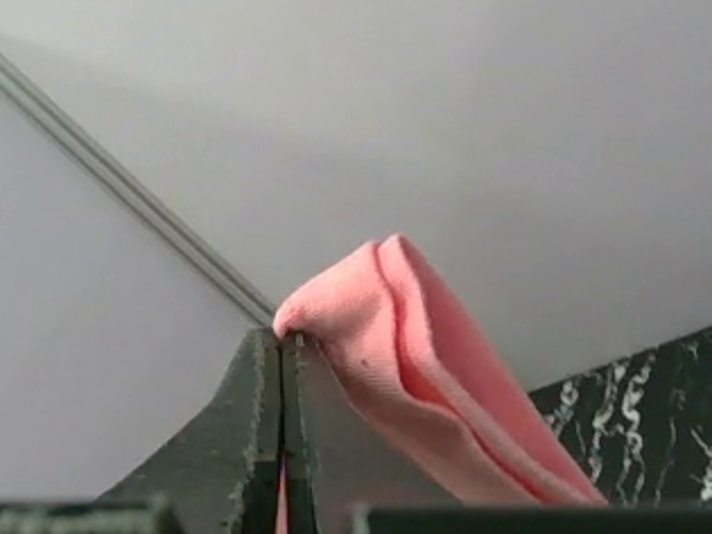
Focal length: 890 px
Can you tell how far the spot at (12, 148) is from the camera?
About 116 centimeters from the camera.
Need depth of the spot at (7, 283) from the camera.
Roughly 108 centimeters.
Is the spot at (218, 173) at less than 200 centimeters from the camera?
yep
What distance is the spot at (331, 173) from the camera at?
Roughly 109 centimeters.
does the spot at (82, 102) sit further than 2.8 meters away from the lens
nope
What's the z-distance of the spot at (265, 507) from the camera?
That's 8 centimeters.
